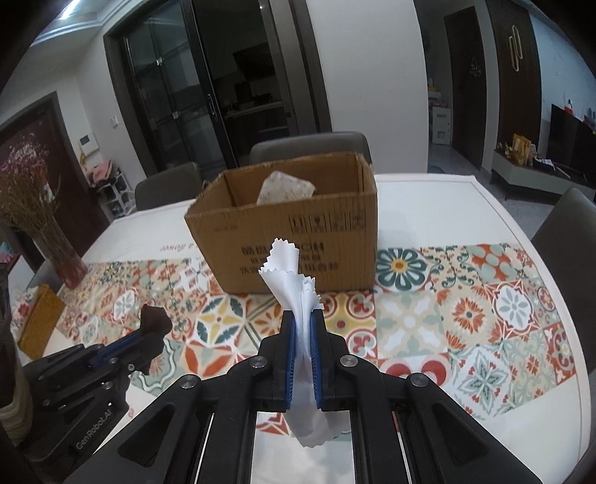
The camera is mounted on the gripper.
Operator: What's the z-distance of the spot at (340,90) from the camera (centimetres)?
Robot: 101.4 centimetres
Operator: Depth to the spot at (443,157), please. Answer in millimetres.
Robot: 2341 millimetres
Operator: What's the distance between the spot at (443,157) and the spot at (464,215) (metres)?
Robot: 2.724 metres
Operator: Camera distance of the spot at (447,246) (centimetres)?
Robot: 34.1 centimetres
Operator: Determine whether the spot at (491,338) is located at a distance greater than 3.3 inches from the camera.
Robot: yep
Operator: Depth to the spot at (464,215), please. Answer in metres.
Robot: 0.392 metres
